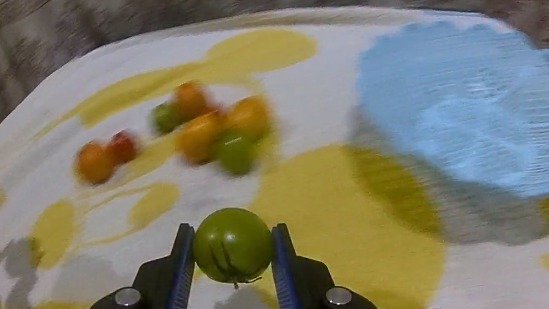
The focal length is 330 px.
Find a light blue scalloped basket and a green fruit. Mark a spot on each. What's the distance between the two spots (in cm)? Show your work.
Light blue scalloped basket: pixel (482, 116), depth ≈ 22.6 cm
Green fruit: pixel (232, 245), depth ≈ 10.9 cm
Gap in the image plane ≈ 22.5 cm
Depth gap = 22.6 − 10.9 = 11.7 cm
Total distance = √(gap in the image plane² + depth gap²) = √(22.5² + 11.7²) = 25.4 cm
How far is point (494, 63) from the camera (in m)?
0.236
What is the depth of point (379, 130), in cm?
25.7
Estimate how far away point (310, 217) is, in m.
0.216
